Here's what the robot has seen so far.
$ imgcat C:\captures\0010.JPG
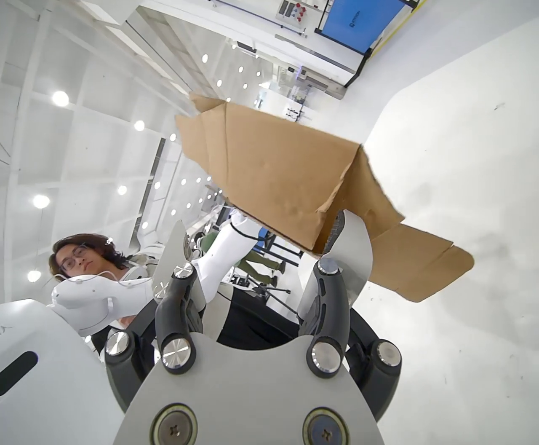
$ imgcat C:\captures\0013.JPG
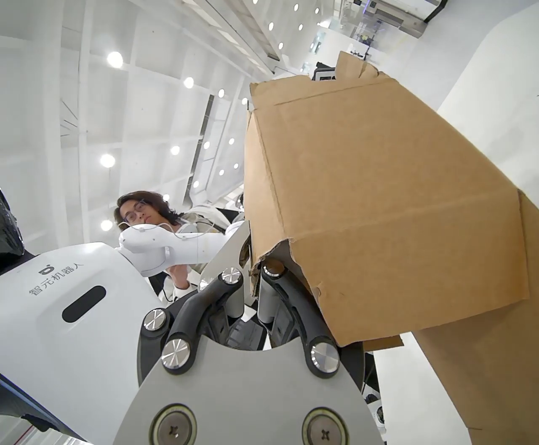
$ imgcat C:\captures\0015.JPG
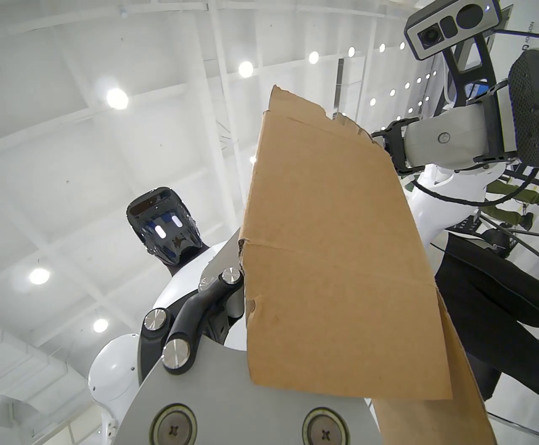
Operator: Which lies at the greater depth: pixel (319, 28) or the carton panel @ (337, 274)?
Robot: Comparing how far pixel (319, 28) and the carton panel @ (337, 274) are from the camera, the farther is pixel (319, 28).
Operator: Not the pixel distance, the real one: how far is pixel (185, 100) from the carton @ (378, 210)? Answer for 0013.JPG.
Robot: In the real scene, pixel (185, 100) and the carton @ (378, 210) are separated by 4.44 m, point to point.
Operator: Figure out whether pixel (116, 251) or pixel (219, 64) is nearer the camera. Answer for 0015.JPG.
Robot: Between pixel (219, 64) and pixel (116, 251), the one that comes first in depth is pixel (219, 64).
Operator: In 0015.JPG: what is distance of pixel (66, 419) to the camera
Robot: The depth of pixel (66, 419) is 3.65 m.
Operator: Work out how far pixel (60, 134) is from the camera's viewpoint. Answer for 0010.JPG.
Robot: The z-distance from the camera to pixel (60, 134) is 2.51 m.
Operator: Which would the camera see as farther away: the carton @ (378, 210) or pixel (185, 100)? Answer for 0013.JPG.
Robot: In terms of distance to the camera, between the carton @ (378, 210) and pixel (185, 100) the larger belongs to pixel (185, 100).
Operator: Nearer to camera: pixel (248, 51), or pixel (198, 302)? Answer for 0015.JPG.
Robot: Between pixel (248, 51) and pixel (198, 302), the one closer to the camera is pixel (198, 302).
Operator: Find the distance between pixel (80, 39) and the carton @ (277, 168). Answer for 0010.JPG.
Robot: The straight-line distance between pixel (80, 39) and the carton @ (277, 168) is 3.87 m.
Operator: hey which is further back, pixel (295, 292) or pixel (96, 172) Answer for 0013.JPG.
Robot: Depth comparison of pixel (295, 292) and pixel (96, 172): the farther is pixel (96, 172).
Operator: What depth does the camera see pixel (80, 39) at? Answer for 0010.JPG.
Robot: The z-distance from the camera to pixel (80, 39) is 2.28 m.
